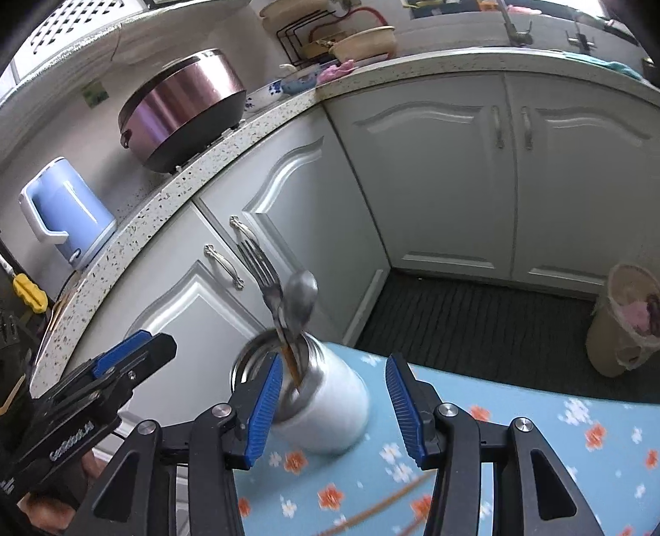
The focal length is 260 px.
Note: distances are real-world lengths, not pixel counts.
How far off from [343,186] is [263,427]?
707 mm

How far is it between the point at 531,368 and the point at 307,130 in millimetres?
901

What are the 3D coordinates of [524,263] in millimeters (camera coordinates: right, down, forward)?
(605, -31, 665)

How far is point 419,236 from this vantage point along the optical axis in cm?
83.2

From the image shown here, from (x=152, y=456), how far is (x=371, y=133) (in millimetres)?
724

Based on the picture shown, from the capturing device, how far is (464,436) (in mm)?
58

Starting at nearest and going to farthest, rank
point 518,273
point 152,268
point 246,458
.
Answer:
point 246,458 → point 152,268 → point 518,273

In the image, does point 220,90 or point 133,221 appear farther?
point 220,90

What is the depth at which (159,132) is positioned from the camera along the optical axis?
40.4cm

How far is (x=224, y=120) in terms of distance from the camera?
467 millimetres

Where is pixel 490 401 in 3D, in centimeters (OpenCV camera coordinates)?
(16.5, 13.2, 20.8)

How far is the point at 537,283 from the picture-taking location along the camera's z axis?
67.0 centimetres

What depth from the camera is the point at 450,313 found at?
837 mm

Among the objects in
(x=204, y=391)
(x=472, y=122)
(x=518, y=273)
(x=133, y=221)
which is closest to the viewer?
(x=133, y=221)

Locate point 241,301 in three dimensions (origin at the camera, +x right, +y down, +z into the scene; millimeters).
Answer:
(-167, 61, 477)

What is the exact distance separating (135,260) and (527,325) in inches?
39.74

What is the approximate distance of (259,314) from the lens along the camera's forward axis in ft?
1.689

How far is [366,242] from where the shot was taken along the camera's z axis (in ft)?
2.784

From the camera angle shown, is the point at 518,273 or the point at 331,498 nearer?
the point at 331,498

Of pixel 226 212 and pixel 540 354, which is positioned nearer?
pixel 226 212

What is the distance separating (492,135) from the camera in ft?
1.520

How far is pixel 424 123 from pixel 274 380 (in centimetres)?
63.6

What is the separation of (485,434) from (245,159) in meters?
0.514
